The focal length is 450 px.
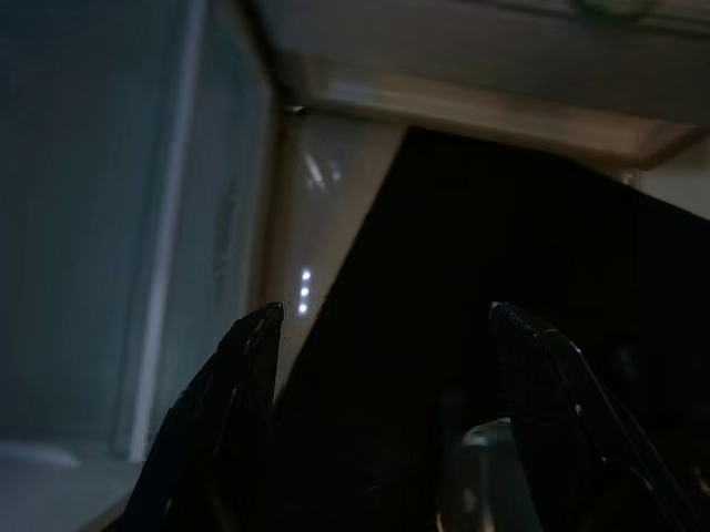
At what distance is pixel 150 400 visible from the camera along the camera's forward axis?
13.71 inches

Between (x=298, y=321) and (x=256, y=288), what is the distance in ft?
0.25

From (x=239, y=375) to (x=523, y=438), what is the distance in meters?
0.06

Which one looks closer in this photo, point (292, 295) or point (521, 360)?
point (521, 360)

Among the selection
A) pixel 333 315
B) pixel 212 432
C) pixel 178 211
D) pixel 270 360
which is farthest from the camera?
pixel 333 315

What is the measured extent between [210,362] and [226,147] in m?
0.42

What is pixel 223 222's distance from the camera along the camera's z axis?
47.7 centimetres

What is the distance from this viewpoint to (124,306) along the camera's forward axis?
0.36 meters

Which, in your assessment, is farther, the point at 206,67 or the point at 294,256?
the point at 294,256

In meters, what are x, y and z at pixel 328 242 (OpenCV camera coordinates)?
(-0.042, -0.036, 0.648)

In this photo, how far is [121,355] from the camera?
0.36m

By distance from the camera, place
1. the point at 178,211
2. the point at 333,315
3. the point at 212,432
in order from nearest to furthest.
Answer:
the point at 212,432 → the point at 178,211 → the point at 333,315

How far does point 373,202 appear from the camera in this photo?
2.150 ft

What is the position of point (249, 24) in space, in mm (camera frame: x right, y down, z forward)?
(-106, -237, 430)

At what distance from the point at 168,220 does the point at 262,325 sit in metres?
0.31

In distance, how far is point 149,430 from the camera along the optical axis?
34.9 cm

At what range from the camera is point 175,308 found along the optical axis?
379 millimetres

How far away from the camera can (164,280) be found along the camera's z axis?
0.36 meters

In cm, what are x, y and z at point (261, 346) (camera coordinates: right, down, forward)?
(-1.9, 1.6, 8.7)

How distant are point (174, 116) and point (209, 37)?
3.20 inches

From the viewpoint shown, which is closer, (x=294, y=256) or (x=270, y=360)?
(x=270, y=360)

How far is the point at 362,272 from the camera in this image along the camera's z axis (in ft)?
2.10

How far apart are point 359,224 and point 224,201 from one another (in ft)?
0.76
